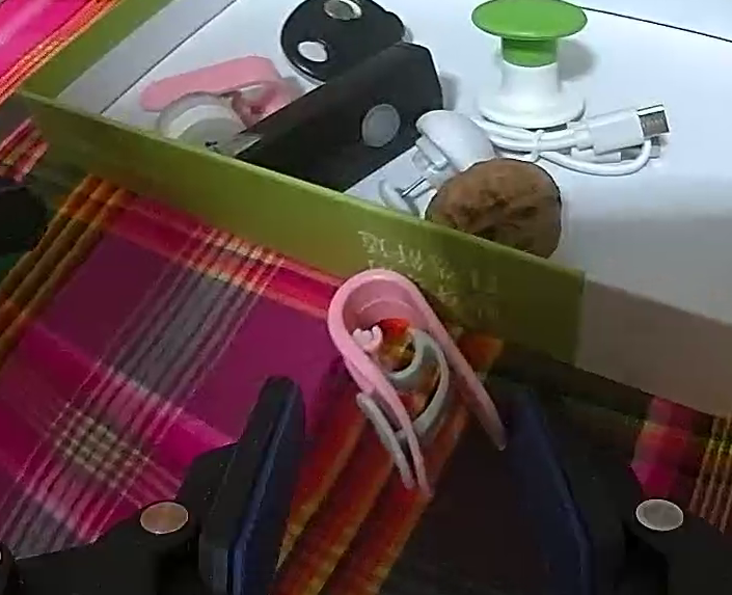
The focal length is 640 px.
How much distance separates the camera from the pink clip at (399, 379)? 13.0 cm
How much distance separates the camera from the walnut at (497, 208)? 13.5 cm
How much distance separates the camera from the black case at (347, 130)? 16.9 cm
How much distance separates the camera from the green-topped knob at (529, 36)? 16.1 cm
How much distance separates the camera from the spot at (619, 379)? 13.0 cm
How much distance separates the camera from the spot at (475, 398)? 13.3 cm
